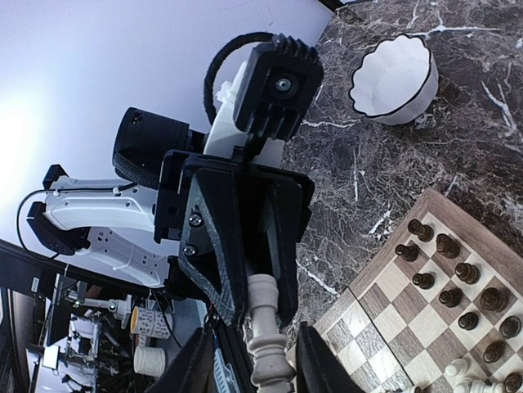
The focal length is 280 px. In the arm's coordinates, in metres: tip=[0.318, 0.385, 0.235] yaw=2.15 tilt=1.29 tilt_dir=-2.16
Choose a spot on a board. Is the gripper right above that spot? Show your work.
Board: at (389, 331)
Spot straight below the gripper: (259, 340)
Gap right in the image ≈ -0.052 m, after correcting for the viewing angle (in raw pixels, the point is right of the landing spot)
Gap up in the image ≈ 0.019 m
Image right, in the arm's axes = (cos(yaw), sin(yaw)) = (cos(2.15), sin(2.15)) = (-0.547, 0.837)
Image up, in the arm's axes = (-sin(yaw), cos(yaw)) = (-0.837, -0.547)
Move = gap right × image right + gap up × image up = -0.052 × (-0.547, 0.837) + 0.019 × (-0.837, -0.547) = (0.013, -0.054) m
New position = tip + move = (0.318, 0.385) + (0.013, -0.054) = (0.331, 0.331) m
Distance to move = √(0.013² + (-0.054)²) = 0.056 m
Lined up (within 0.02 m)? 0.056 ≥ 0.02, so no
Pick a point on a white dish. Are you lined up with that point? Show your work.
White dish: at (395, 81)
Spot straight below the gripper: (259, 340)
Gap right in the image ≈ 0.058 m
Gap up in the image ≈ 0.330 m
Image right, in the arm's axes = (cos(yaw), sin(yaw)) = (cos(2.15), sin(2.15)) = (-0.547, 0.837)
Image up, in the arm's axes = (-sin(yaw), cos(yaw)) = (-0.837, -0.547)
Move = gap right × image right + gap up × image up = 0.058 × (-0.547, 0.837) + 0.330 × (-0.837, -0.547) = (-0.308, -0.132) m
New position = tip + move = (0.318, 0.385) + (-0.308, -0.132) = (0.010, 0.253) m
Distance to move = √((-0.308)² + (-0.132)²) = 0.335 m
Lined up (within 0.02 m)? 0.335 ≥ 0.02, so no
